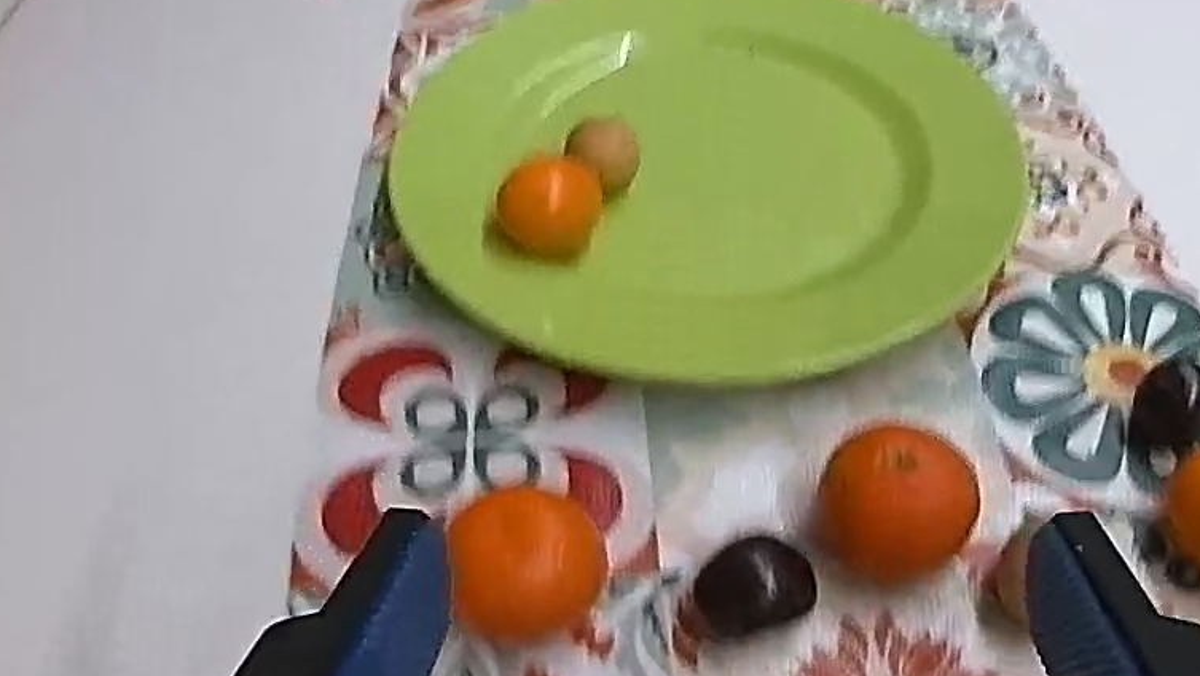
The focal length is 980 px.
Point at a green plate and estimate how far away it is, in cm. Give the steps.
Position in the image: (824, 198)
Edges: (389, 180), (1025, 180)
Size in the image = 1025 − 389 = 636 px
Actual size ≈ 21.4 cm
Depth = focal length × actual size / size in the image = 980 × 21.4 / 636 = 33.0 cm
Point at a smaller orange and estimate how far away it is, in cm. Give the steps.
Position in the image: (550, 204)
Edges: (501, 185), (597, 224)
Size in the image = √((597 − 501)² + (224 − 185)²) = 104 px
Actual size ≈ 3.2 cm
Depth = focal length × actual size / size in the image = 980 × 3.2 / 104 = 30.2 cm
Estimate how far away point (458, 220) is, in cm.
30.4
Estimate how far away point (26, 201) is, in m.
0.331
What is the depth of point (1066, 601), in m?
0.103
